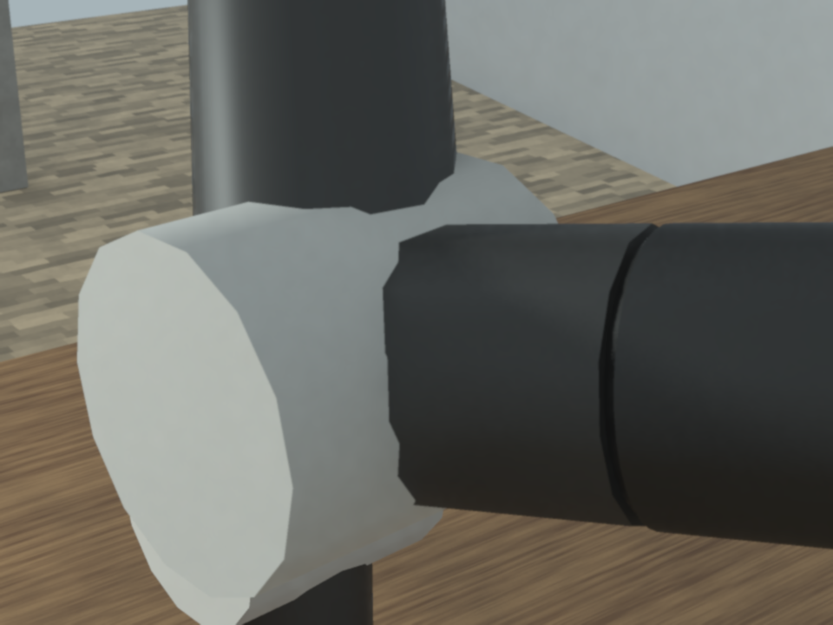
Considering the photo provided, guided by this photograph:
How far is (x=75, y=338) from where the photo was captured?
2.696 m

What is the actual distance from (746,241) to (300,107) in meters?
0.094

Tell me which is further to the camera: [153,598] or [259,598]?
[153,598]

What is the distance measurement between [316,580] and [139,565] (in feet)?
0.837

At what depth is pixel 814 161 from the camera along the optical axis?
132.5cm

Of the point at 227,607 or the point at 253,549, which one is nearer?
the point at 253,549

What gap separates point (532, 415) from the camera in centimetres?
26.1

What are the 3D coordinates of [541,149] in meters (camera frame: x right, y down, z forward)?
(0.324, -0.420, 3.820)

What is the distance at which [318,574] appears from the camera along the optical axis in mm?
471

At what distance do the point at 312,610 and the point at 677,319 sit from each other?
0.877 feet

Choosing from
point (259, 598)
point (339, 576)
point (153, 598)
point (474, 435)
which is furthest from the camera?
point (153, 598)

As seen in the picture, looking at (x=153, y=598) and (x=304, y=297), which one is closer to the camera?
(x=304, y=297)

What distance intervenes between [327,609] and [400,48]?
0.240 metres

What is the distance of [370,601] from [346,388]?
0.261m

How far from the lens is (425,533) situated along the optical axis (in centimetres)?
51.2

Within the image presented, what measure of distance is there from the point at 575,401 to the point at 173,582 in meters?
0.267

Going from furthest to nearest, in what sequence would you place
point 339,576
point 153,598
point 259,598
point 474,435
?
point 153,598, point 339,576, point 259,598, point 474,435

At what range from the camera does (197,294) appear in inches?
10.59

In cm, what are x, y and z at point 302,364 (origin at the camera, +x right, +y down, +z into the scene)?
(-2.0, 0.9, 26.3)

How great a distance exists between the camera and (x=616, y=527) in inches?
29.14

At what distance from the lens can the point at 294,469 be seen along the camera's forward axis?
0.261 meters

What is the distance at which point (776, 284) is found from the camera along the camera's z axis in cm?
24.5

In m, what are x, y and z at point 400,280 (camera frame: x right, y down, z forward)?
(-0.003, -0.006, 0.279)
